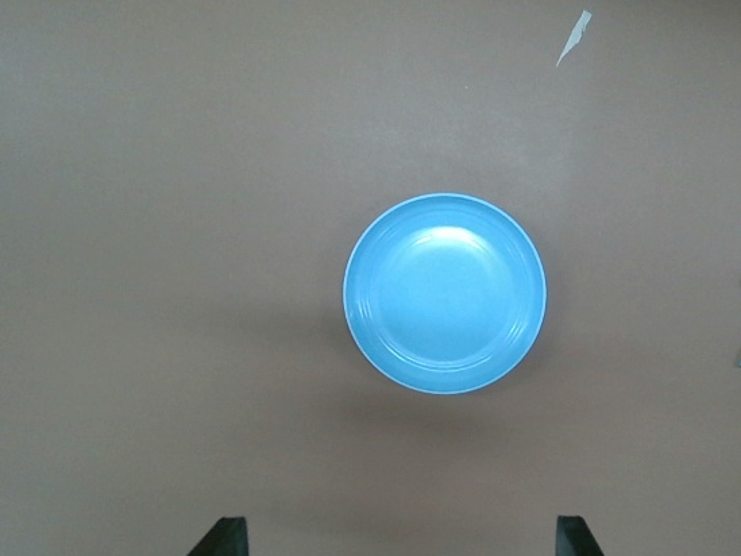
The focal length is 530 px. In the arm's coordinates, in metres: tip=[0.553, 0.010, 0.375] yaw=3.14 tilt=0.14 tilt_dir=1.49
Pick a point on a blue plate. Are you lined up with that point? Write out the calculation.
Blue plate: at (446, 293)
Spot straight below the gripper: (429, 308)
Offset right in the picture ~ 0.017 m
Offset up in the picture ~ 0.015 m
Picture right, in the arm's axes = (cos(yaw), sin(yaw)) = (cos(3.14), sin(3.14)) = (-1.000, 0.002)
Picture up, in the arm's axes = (-sin(yaw), cos(yaw)) = (-0.002, -1.000)
Move = offset right * picture right + offset up * picture up = 0.017 * (-1.000, 0.002) + 0.015 * (-0.002, -1.000) = (-0.017, -0.015) m
Goal = tip + move = (0.553, 0.010) + (-0.017, -0.015) = (0.536, -0.005) m
Length of the move = sqrt((-0.017)**2 + (-0.015)**2) = 0.023 m
Lined up (within 0.02 m)? 0.023 >= 0.02, so no
